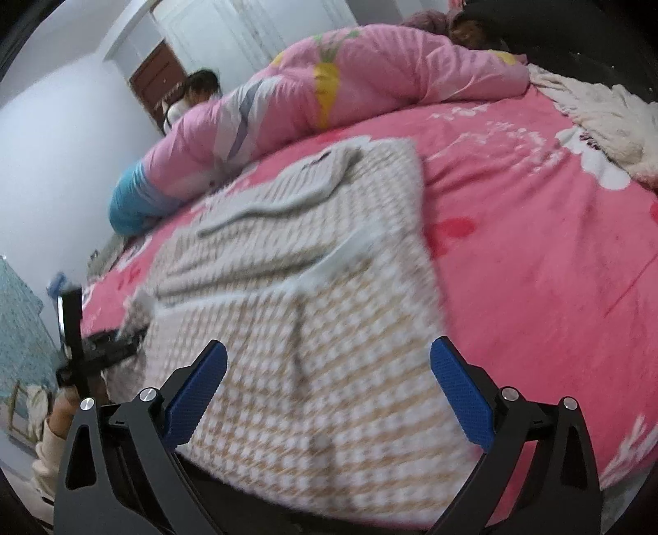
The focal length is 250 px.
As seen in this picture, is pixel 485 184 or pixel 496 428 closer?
pixel 496 428

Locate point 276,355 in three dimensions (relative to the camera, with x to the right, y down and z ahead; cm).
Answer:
(-3.5, 5.9, 16.9)

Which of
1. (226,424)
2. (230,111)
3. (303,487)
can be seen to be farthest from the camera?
(230,111)

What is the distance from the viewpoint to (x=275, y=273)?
22.3 cm

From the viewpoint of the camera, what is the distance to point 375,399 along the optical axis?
0.12 metres

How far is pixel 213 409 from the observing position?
0.16 metres

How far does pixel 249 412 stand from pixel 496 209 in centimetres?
26.6

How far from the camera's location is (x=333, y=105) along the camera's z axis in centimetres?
51.9

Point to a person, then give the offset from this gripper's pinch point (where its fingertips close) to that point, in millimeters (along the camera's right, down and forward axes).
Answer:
[193, 94], offset (-764, -1055, 912)

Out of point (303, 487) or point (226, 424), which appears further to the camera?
point (226, 424)

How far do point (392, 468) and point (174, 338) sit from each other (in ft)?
0.74

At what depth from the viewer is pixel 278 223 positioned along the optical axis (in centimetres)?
27.8

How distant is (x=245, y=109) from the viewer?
1.838 ft

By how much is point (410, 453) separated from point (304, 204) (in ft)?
0.82

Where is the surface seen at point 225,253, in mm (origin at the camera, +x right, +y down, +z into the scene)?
(-121, -23, 290)

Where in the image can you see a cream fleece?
[596,119]

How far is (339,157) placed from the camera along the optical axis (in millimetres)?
295

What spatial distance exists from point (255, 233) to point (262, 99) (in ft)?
1.60

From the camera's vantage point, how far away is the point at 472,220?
0.20 metres
